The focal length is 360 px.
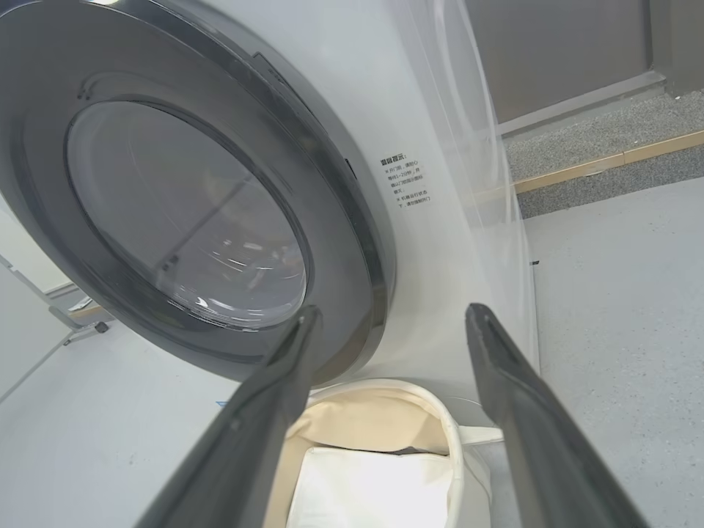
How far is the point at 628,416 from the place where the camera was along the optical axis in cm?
47.3

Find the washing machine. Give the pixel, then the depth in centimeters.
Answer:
[396, 96], 26.3 centimeters

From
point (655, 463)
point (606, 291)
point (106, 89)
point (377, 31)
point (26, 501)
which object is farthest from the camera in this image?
point (26, 501)

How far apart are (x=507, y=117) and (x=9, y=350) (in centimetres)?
239.8

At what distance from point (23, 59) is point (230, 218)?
24.1cm

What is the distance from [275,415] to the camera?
7.7 cm

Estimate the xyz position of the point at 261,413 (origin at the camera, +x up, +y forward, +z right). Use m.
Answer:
(-0.030, 0.074, -0.018)

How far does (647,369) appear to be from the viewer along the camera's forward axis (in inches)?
20.00

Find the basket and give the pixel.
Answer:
[441,417]

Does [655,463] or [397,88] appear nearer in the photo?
[397,88]

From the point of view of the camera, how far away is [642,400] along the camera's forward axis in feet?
1.57

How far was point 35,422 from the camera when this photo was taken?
1.50 meters

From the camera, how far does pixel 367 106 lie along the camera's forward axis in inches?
10.80

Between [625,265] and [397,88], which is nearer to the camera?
[397,88]

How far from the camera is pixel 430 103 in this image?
0.27 metres

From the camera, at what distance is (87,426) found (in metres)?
1.27

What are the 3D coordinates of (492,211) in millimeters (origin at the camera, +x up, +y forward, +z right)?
(64, 425, 171)

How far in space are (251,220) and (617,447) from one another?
0.58 m

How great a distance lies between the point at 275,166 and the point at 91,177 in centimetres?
29.4

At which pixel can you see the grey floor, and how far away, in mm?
[697,307], 537 mm
